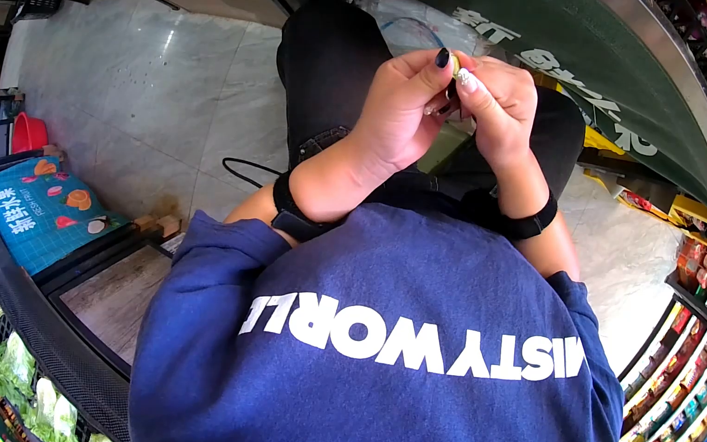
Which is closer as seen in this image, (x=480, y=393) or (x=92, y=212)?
(x=480, y=393)

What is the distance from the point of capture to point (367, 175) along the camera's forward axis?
0.23 metres

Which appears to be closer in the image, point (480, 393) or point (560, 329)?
point (480, 393)

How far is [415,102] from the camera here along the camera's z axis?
0.18m

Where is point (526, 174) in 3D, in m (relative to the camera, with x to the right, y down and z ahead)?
(0.147, -0.037, 0.207)

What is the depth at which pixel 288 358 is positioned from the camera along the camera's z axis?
143 mm

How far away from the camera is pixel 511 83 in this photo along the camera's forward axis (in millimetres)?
152

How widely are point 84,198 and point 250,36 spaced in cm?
106.4

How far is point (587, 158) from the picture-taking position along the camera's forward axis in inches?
33.94

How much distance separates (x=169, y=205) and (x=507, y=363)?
1400 mm

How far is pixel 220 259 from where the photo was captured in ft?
0.67

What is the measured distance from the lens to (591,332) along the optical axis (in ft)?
0.60

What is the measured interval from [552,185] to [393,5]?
20.91 inches

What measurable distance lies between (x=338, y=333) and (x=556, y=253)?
0.764 feet

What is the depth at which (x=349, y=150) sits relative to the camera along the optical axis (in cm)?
22.0

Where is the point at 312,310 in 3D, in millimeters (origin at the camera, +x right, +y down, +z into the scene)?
(-24, 53, 161)

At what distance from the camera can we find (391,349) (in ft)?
0.51

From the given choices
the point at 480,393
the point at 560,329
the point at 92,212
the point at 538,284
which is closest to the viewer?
the point at 480,393

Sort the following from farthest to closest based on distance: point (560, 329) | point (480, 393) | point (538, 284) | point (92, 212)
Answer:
point (92, 212), point (538, 284), point (560, 329), point (480, 393)

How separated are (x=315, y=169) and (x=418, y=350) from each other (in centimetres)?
16.0

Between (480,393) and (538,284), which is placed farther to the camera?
(538,284)

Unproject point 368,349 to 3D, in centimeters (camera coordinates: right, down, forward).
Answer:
(1.0, 7.5, 15.6)

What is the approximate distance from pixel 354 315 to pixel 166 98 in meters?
1.29
